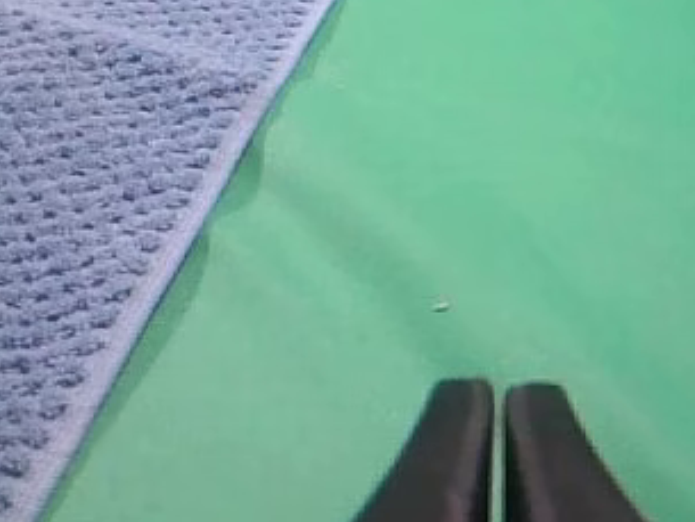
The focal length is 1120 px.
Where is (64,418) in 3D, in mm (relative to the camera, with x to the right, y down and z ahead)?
(-64, 35, 277)

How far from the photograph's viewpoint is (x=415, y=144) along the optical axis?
364 mm

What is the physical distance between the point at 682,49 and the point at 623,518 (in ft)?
1.199

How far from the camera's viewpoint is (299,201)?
1.111 feet

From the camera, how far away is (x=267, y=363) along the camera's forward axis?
0.294m

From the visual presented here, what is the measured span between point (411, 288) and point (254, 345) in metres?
0.047

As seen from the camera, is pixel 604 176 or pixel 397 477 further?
pixel 604 176

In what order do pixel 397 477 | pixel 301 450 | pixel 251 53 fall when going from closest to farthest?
pixel 397 477
pixel 301 450
pixel 251 53

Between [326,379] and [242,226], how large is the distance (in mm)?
60

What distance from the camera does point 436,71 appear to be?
1.295ft

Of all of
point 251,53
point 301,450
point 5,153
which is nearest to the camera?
point 301,450

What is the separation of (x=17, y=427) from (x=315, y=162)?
121 mm

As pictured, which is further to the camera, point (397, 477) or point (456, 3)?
point (456, 3)

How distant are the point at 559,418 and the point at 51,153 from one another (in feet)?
0.853

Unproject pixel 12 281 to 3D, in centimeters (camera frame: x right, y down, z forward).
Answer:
(-8.5, 0.4, 30.7)

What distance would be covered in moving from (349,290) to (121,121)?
9.4cm

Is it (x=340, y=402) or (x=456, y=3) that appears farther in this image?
(x=456, y=3)

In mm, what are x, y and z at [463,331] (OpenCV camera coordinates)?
(31, 19, 306)

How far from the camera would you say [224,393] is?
0.939ft

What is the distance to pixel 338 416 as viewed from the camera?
0.931ft

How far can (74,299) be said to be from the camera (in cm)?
30.4

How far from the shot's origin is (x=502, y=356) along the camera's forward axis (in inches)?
11.86

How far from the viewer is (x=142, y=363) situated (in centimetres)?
29.1
